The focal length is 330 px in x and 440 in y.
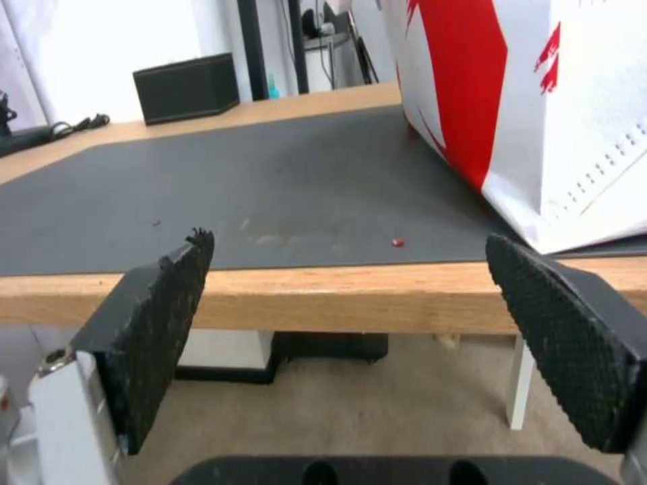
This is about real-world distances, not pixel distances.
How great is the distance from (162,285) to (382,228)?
19.3 centimetres

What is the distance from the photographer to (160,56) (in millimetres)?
879

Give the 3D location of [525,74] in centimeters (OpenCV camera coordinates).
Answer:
(11.5, -7.2, 18.9)

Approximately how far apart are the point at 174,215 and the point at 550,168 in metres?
0.320

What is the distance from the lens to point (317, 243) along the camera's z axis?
0.844ft

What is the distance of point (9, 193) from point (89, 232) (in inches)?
11.57

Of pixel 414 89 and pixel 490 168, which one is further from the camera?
pixel 414 89

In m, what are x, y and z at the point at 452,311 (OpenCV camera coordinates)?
(0.081, 0.034, 0.211)

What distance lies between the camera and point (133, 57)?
891 mm

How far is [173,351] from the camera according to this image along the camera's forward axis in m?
0.096

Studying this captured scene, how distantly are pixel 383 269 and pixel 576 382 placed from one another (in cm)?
14.6

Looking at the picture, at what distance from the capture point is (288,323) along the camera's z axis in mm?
237

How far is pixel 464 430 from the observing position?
98.6 centimetres

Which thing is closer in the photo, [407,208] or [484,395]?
[407,208]

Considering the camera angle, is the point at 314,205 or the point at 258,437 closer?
the point at 314,205

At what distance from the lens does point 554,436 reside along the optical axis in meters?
0.937

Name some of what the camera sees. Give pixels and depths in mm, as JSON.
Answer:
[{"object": "bag", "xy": [540, 102], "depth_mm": 185}, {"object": "mat", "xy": [269, 182], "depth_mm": 367}]

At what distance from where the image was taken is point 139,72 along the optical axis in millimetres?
763
